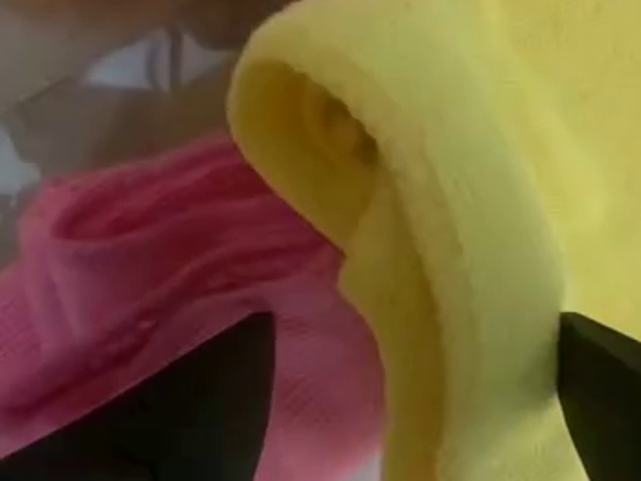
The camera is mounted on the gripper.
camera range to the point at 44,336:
12 cm
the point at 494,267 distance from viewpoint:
9 cm
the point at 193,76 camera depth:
16 cm
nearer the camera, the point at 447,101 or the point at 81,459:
the point at 81,459
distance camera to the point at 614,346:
9 cm
